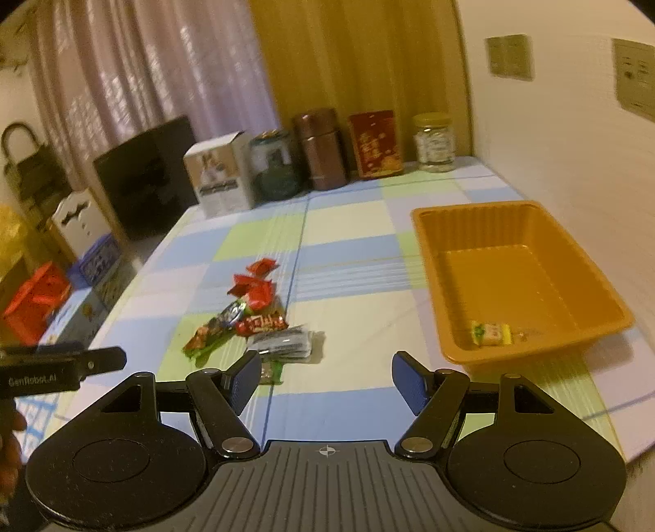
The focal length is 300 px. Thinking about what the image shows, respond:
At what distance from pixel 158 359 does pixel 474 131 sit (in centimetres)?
88.0

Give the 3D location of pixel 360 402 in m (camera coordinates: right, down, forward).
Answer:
(0.035, 0.117, 0.285)

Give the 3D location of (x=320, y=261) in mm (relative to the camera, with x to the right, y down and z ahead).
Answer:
(-7, -35, 495)

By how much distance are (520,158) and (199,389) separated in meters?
0.67

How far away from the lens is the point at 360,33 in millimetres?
559

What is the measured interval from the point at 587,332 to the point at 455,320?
159 millimetres

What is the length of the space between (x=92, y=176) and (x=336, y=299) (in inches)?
83.26

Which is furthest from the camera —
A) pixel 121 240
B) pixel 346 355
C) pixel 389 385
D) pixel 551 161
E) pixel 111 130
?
pixel 111 130

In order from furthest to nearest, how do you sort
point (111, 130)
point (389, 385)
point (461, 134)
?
point (111, 130) > point (461, 134) > point (389, 385)

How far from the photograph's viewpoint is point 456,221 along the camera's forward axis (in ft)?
1.36

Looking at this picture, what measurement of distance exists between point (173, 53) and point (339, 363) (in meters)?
1.81

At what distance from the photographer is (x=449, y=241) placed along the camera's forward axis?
16.87 inches

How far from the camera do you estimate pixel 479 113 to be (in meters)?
0.62

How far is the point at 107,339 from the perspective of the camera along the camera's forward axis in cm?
44.9

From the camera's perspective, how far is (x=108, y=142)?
4.709 ft

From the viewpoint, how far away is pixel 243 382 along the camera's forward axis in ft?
0.34

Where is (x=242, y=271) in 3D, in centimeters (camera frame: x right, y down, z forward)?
(-14.4, -2.2, 52.4)

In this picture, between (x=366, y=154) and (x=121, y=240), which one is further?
(x=121, y=240)

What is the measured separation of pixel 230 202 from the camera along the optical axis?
2.360 ft

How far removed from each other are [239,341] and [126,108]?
1792 mm

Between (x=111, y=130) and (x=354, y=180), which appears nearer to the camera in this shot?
(x=354, y=180)

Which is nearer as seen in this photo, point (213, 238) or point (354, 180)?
point (213, 238)

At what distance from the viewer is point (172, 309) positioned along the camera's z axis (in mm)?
477
